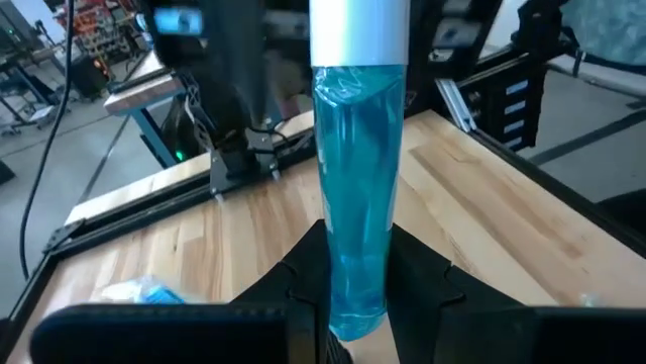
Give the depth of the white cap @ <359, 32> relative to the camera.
The depth is 0.066 m.
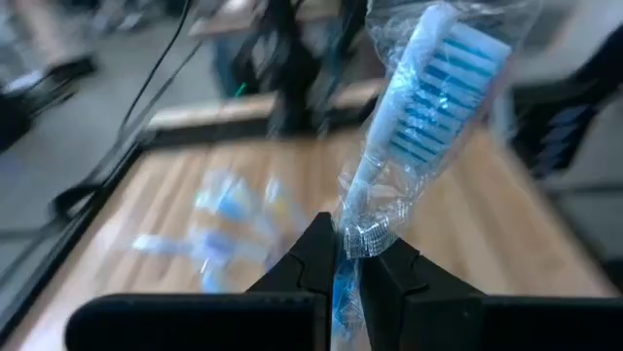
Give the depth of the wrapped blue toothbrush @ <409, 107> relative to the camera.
The depth is 0.083 m.
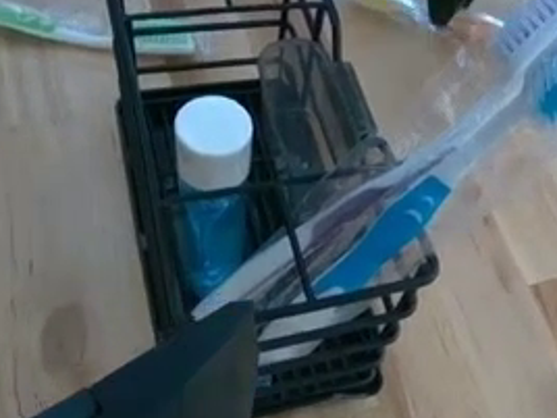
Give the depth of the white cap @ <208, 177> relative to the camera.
The depth is 0.205 m.
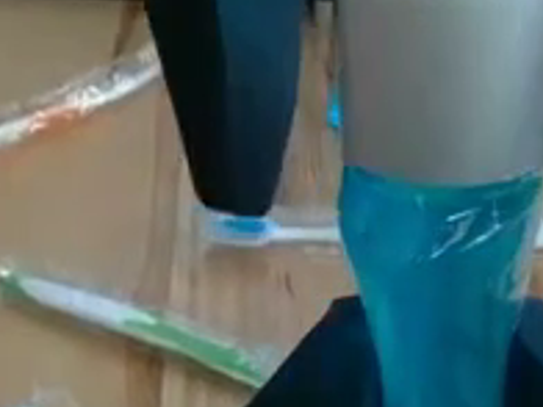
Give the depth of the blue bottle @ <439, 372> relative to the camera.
The depth is 0.095 m.
